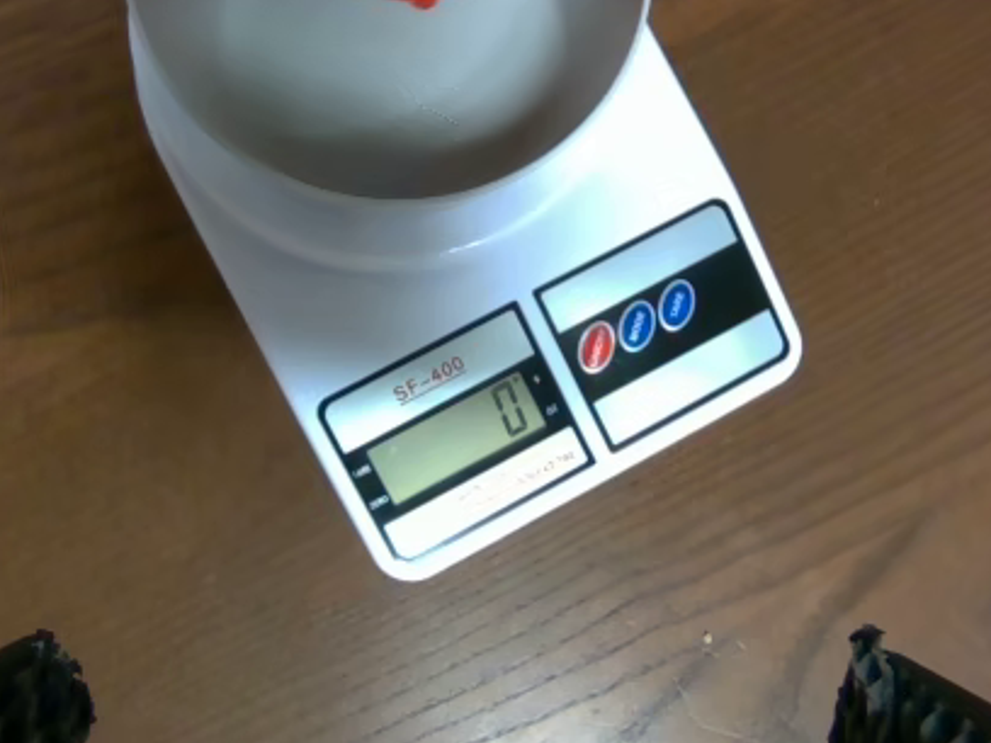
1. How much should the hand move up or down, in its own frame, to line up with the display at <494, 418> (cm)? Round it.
3 cm down.
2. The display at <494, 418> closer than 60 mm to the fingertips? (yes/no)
No.
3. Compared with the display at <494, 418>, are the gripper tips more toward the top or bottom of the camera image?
Bottom.
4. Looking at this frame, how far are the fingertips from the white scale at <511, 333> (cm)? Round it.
Approx. 15 cm.
